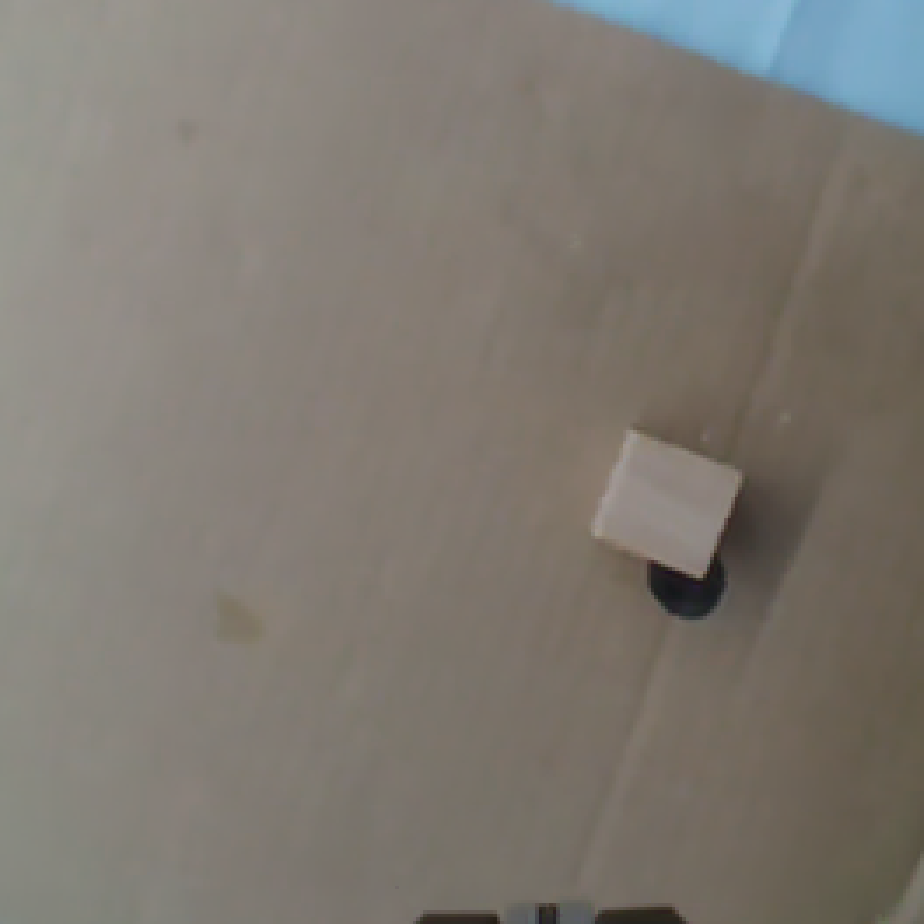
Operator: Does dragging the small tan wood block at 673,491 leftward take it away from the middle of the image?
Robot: no
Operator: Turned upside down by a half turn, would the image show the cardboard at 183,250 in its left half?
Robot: no
